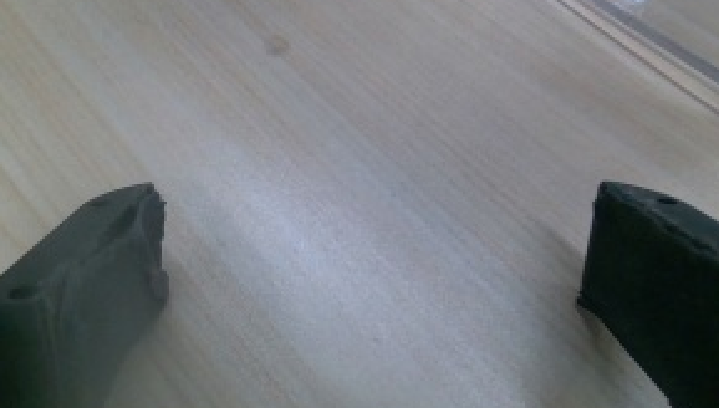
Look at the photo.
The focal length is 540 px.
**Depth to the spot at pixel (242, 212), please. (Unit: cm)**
11 cm

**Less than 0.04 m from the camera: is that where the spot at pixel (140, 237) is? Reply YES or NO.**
NO

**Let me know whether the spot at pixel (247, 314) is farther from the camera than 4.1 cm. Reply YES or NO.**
YES

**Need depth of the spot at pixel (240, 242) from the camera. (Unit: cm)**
11 cm

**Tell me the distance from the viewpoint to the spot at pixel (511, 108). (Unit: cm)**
13 cm

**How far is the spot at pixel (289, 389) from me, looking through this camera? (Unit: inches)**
4 in

